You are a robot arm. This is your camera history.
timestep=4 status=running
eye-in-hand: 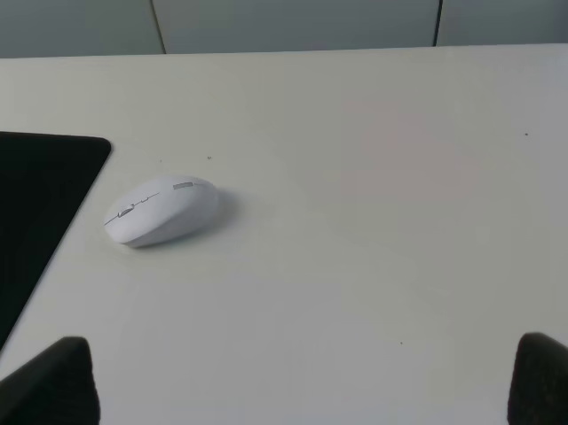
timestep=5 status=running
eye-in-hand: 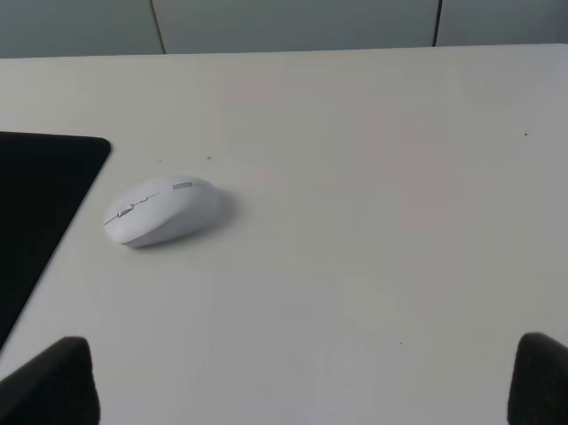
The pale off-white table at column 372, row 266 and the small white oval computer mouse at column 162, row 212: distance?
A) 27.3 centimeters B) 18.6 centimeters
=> B)
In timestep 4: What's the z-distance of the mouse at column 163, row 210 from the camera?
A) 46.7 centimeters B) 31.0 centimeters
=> A)
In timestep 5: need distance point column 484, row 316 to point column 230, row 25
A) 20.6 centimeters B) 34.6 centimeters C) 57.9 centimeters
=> C)
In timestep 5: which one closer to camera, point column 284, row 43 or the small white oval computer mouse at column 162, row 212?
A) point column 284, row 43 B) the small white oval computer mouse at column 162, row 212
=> B)
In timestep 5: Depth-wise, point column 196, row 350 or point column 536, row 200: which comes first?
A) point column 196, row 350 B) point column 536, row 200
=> A)
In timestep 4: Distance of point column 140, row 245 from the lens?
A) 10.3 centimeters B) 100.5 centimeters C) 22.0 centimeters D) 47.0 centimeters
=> D)
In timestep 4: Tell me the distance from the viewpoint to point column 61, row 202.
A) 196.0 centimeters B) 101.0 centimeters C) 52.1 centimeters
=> C)
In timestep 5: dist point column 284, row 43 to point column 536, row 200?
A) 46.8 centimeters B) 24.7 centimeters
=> A)
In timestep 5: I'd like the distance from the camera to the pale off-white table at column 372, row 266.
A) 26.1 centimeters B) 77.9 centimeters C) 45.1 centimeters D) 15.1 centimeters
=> C)
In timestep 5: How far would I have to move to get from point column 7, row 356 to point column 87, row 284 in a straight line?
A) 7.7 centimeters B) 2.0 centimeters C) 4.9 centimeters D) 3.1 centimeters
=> A)
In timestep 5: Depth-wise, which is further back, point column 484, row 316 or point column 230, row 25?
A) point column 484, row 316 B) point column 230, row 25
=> B)
